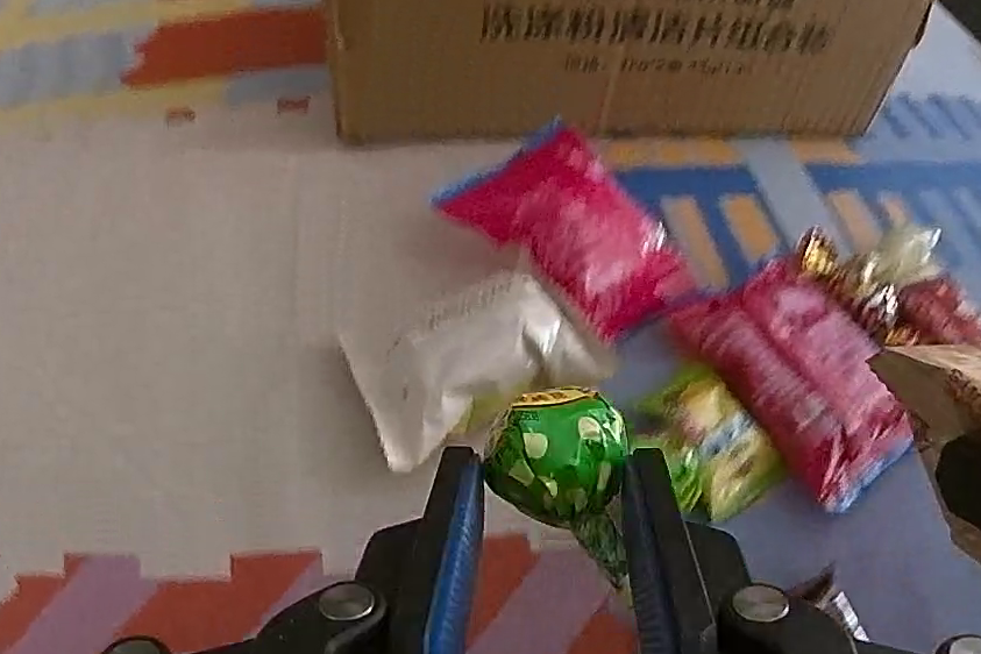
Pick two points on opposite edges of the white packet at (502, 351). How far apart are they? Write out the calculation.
True span ≈ 5.9 cm
Opposite edges: (367, 405), (577, 322)
Apparent span = √((577 − 367)² + (405 − 322)²) = 226 px
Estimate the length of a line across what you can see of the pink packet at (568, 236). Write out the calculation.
True span ≈ 6.5 cm
Opposite edges: (503, 164), (645, 321)
Apparent span = √((645 − 503)² + (321 − 164)²) = 212 px
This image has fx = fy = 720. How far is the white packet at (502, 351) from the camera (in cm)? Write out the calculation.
Depth = focal length × true span ÷ apparent span = 720 × 5.9 ÷ 226 = 18.8 cm
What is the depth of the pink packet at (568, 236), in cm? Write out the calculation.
Depth = focal length × true span ÷ apparent span = 720 × 6.5 ÷ 212 = 22.1 cm
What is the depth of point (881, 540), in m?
0.18
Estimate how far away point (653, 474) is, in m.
0.10
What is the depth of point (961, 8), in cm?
67.8
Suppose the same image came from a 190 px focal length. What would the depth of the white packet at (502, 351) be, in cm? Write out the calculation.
Depth = focal length × true span ÷ apparent span = 190 × 5.9 ÷ 226 = 5.0 cm
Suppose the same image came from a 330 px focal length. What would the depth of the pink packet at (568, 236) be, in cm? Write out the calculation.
Depth = focal length × true span ÷ apparent span = 330 × 6.5 ÷ 212 = 10.1 cm
